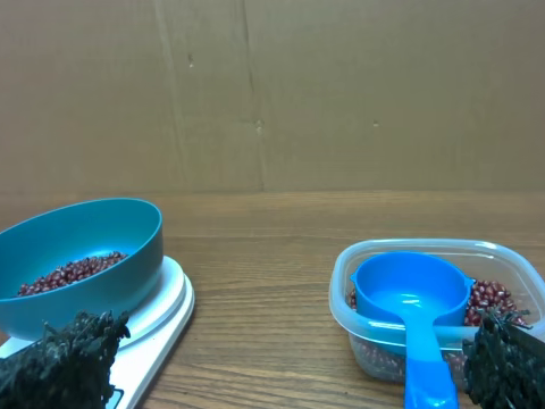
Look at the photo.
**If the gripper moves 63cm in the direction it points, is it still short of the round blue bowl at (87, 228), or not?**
No

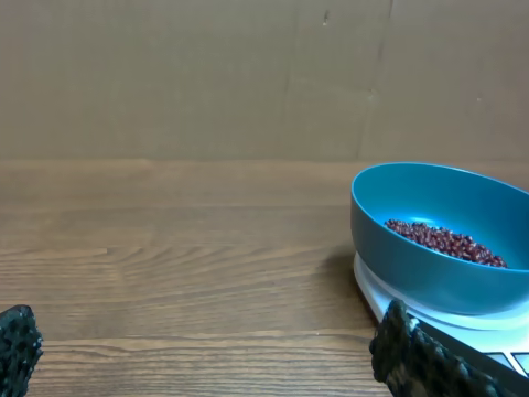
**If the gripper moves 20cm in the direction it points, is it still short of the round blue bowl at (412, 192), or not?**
Yes

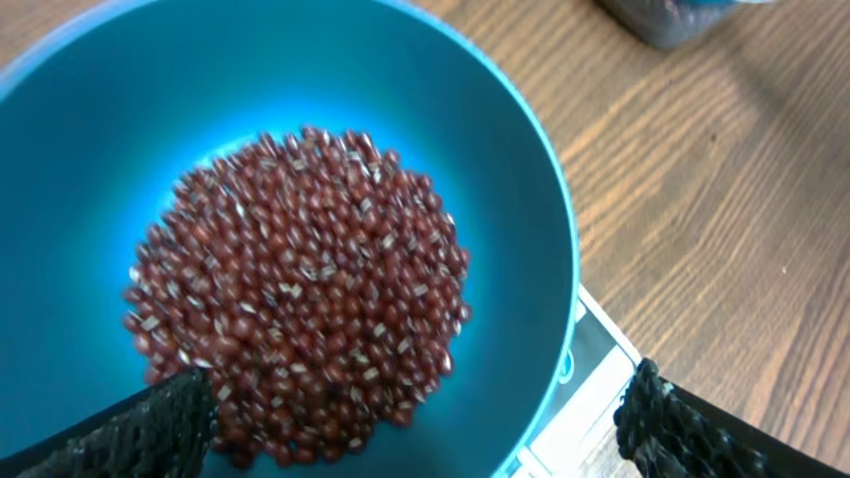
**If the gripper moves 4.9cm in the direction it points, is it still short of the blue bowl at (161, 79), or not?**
Yes

